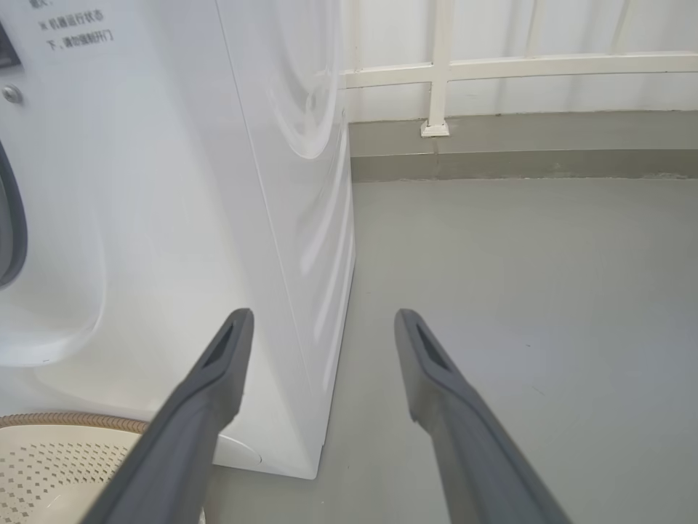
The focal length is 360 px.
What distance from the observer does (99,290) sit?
21.0 cm

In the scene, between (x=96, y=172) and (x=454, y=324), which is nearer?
(x=96, y=172)

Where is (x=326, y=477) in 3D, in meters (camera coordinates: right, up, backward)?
(-0.027, -0.249, -0.406)

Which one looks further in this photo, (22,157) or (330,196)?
(330,196)

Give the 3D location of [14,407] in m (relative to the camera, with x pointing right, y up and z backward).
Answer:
(-0.401, -0.176, -0.372)

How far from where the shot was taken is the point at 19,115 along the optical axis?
0.490ft

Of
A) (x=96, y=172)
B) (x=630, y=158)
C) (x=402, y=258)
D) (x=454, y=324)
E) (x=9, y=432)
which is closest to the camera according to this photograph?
(x=96, y=172)

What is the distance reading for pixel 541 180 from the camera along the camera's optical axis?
2.890 feet

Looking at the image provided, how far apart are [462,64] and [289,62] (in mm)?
728

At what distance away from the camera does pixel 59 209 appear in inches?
7.31

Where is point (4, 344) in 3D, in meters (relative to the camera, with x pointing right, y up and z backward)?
(-0.325, -0.079, -0.294)

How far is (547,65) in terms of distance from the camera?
2.685 feet

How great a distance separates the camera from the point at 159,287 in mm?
193

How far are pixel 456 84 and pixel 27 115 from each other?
3.256ft

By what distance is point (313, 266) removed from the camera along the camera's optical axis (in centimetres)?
33.3

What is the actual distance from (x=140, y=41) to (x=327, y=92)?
0.271m

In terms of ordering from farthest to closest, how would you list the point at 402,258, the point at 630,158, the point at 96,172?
the point at 630,158 > the point at 402,258 > the point at 96,172

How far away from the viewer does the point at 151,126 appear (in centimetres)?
12.9

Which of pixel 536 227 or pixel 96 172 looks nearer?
pixel 96 172

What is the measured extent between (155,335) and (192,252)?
0.310ft

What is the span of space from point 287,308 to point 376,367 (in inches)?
11.63

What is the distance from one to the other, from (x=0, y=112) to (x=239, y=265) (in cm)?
13.8

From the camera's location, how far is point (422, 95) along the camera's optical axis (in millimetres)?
924
